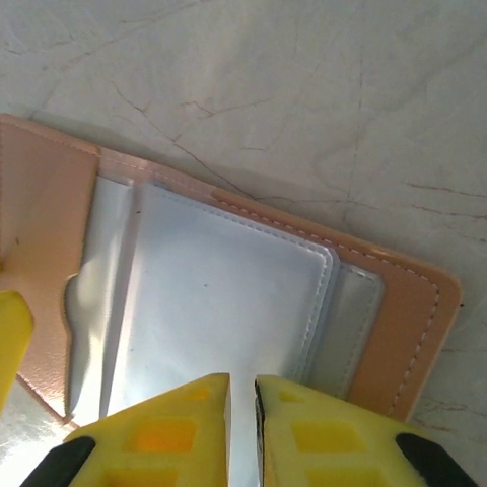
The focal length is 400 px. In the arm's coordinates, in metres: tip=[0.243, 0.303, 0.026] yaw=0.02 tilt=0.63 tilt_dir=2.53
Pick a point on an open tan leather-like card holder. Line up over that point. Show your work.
Open tan leather-like card holder: at (221, 294)
Spot straight below the gripper: (271, 372)
Offset right in the image: about -0.016 m
Offset up in the image: about 0.019 m
Image right, in the arm's axes = (cos(yaw), sin(yaw)) = (cos(0.02), sin(0.02)) = (1.000, 0.020)
Image up, in the arm's axes = (-sin(yaw), cos(yaw)) = (-0.020, 1.000)
Move = offset right * image right + offset up * image up = -0.016 * (1.000, 0.020) + 0.019 * (-0.020, 1.000) = (-0.016, 0.019) m
Target = tip + move = (0.243, 0.303) + (-0.016, 0.019) = (0.227, 0.322) m
Distance to move = sqrt((-0.016)^2 + 0.019^2) = 0.025 m
Already lined up (within 0.02 m)? 0.025 >= 0.02, so no
